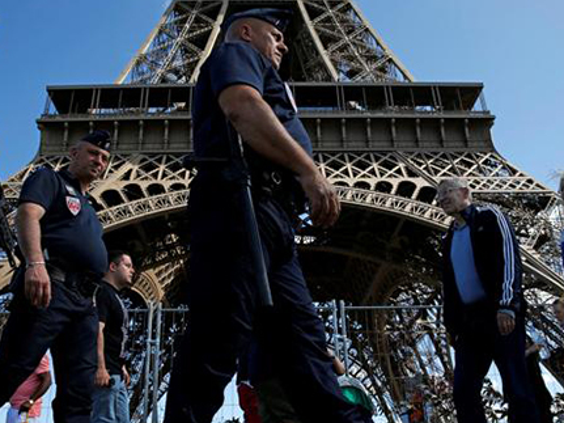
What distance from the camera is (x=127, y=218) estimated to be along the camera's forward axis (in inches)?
532

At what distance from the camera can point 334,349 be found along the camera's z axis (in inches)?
252

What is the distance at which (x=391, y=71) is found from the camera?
67.5 feet

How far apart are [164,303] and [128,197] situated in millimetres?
7243

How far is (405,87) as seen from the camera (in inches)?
738

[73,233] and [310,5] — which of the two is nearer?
[73,233]

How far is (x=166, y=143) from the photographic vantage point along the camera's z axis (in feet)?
54.5

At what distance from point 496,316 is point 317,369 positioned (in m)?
2.04

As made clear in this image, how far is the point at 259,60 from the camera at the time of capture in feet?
7.24

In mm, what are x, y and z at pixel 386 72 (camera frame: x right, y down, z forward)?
(3454, -4586, 20596)

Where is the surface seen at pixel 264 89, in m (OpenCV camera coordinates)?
(-0.06, -0.45, 2.27)

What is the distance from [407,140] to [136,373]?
944cm

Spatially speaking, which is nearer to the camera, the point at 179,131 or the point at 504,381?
the point at 504,381

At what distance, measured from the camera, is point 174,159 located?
53.1 feet

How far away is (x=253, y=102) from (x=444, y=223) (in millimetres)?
12261

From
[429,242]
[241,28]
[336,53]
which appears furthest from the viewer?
[336,53]

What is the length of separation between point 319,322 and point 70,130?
16.0 meters

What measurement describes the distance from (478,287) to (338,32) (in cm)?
1963

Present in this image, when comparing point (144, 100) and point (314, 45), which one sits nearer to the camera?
point (144, 100)

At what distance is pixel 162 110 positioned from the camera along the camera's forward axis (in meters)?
18.2

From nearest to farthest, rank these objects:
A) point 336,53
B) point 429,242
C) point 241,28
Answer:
point 241,28
point 429,242
point 336,53

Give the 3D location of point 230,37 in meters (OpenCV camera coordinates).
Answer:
(-0.20, -0.69, 2.44)

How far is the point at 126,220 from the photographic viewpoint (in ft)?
44.2
